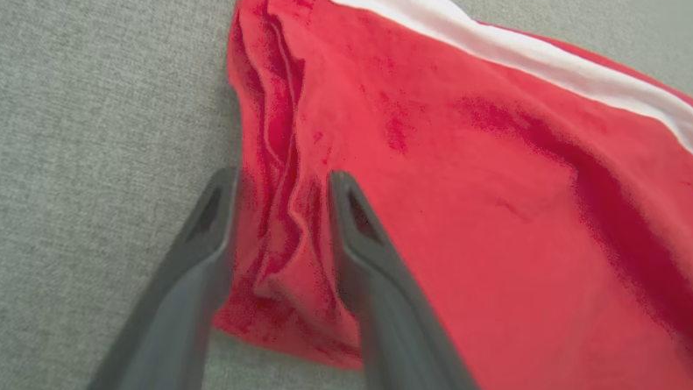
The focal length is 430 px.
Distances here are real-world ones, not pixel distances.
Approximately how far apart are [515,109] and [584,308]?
0.079 m

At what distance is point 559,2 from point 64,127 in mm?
287

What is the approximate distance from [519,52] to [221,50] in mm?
128

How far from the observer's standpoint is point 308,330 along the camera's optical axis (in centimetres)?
12.8

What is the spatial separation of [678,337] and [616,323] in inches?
1.50

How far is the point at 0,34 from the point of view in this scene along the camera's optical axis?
0.110 metres

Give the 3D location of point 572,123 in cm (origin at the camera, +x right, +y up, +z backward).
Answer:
(9.3, 3.0, -19.3)

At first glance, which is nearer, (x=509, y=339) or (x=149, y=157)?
(x=149, y=157)

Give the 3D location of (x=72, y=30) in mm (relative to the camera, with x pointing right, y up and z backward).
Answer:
(-87, 53, -121)

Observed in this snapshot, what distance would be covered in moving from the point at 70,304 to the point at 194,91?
2.97 inches

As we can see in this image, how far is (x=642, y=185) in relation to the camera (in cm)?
18.8

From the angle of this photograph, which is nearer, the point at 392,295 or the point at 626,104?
the point at 392,295

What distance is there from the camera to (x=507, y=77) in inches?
7.37

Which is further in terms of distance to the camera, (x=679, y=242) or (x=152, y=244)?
(x=679, y=242)

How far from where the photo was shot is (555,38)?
25.6 cm

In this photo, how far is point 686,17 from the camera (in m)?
0.406

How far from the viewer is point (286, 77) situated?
14.1 cm

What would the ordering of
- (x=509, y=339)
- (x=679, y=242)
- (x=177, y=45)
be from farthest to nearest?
(x=679, y=242), (x=509, y=339), (x=177, y=45)

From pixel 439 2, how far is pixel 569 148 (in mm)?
78

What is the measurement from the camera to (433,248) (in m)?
0.154

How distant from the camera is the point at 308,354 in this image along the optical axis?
0.133 metres

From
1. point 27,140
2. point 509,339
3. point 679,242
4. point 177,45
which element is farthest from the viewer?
point 679,242

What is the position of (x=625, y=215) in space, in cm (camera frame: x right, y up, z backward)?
(10.8, -0.7, -18.7)
